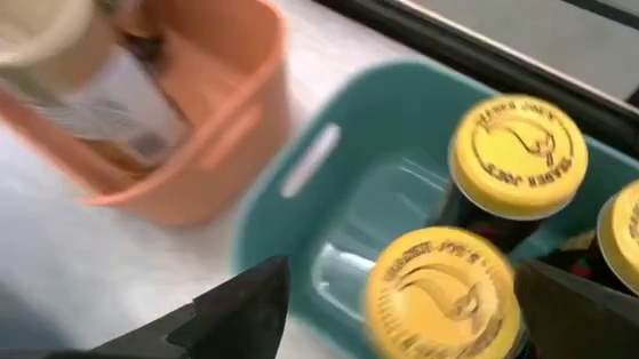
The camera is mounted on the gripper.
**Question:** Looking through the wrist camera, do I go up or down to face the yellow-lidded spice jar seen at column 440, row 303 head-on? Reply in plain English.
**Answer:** Camera frame says down.

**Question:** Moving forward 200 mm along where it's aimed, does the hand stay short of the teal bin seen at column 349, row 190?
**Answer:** Nope.

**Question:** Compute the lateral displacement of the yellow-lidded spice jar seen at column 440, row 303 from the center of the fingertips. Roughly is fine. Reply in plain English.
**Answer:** 12 mm to the right, approximately.

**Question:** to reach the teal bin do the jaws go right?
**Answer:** Nope.

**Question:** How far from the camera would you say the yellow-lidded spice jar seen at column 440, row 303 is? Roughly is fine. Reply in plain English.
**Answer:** 119 mm.

